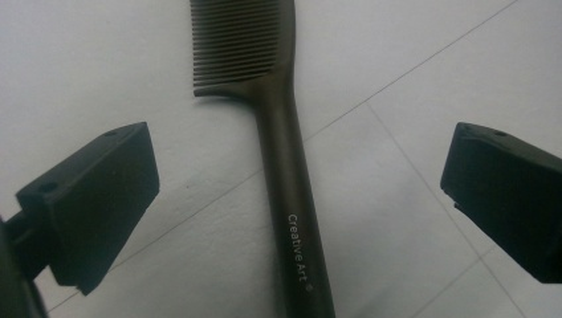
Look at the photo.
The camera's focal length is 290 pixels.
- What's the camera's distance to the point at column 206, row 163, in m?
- around 0.132 m
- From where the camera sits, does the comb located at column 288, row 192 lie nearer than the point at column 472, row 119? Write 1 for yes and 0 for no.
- 1
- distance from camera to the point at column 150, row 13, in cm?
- around 14.1 cm
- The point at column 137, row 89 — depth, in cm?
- around 13.4 cm
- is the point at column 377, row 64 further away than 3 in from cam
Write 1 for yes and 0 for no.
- 1
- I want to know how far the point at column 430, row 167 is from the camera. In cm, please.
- around 14.0 cm
